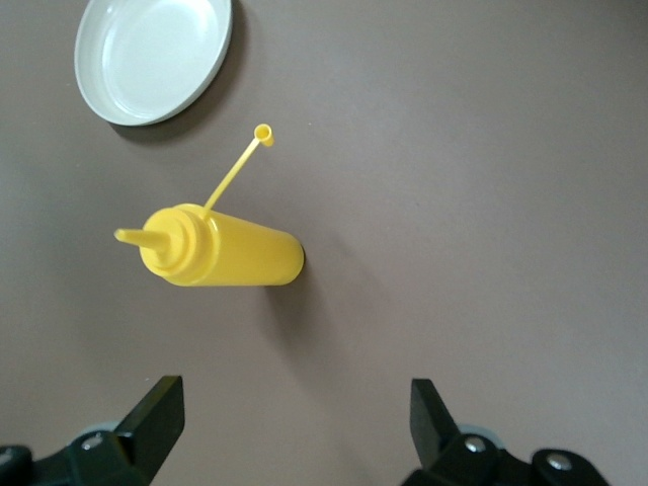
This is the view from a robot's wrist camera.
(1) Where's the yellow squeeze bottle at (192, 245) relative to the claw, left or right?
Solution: left
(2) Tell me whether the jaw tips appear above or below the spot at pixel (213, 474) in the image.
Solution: above
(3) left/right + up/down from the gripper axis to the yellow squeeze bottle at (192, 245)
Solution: left: 59 mm, then up: 54 mm
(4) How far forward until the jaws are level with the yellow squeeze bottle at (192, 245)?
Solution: 50 mm
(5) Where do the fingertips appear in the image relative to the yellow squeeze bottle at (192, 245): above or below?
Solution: below
